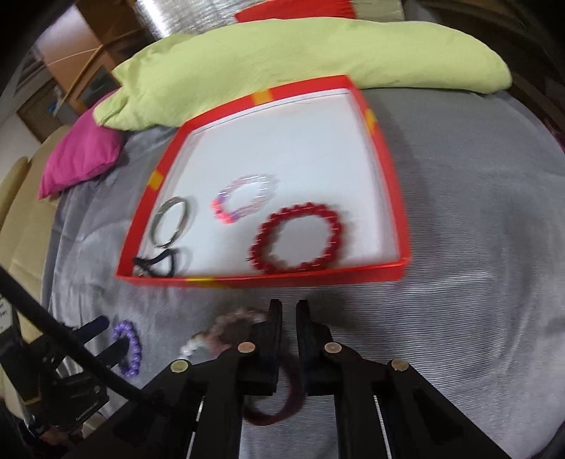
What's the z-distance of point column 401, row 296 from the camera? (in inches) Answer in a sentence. The camera is 5 in from point column 401, row 296.
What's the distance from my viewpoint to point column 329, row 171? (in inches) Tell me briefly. Depth: 7 in.
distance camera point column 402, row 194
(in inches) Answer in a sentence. It's roughly 6 in from the lens.
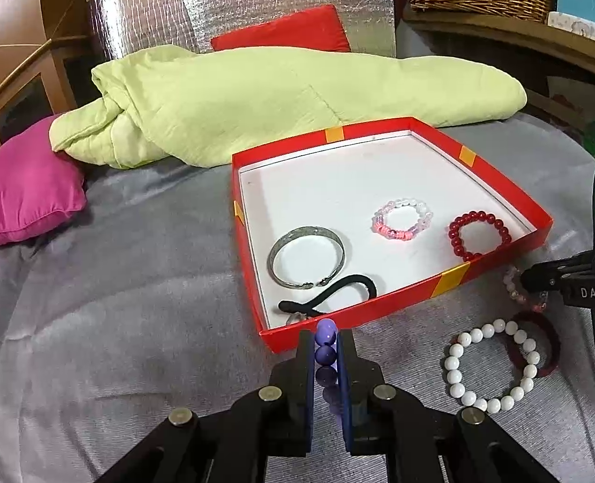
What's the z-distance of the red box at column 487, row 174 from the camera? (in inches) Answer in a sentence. The camera is 10 in from the red box at column 487, row 174.
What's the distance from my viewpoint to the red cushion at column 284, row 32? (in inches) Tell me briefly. Depth: 29 in.
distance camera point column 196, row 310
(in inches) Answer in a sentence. It's roughly 9 in from the lens.
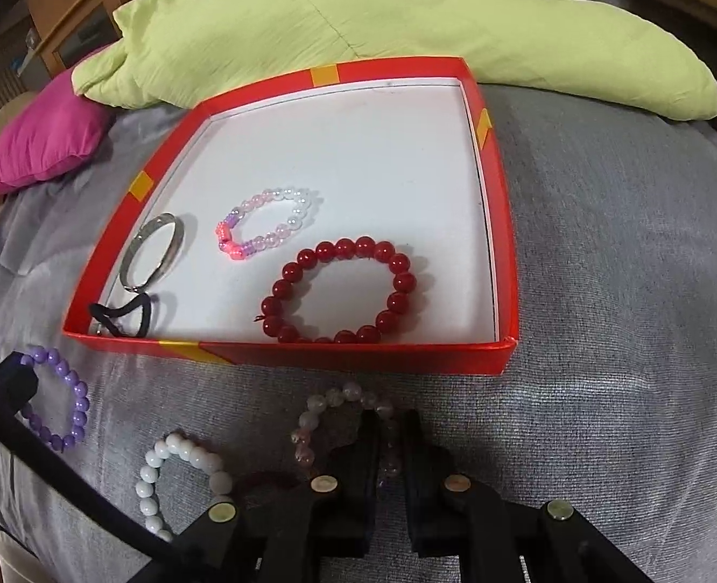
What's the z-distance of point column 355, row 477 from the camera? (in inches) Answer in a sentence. The camera is 3 in from point column 355, row 477.
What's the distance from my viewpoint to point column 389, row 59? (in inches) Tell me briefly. Depth: 10 in.
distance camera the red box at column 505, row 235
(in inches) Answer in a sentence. It's roughly 5 in from the lens.
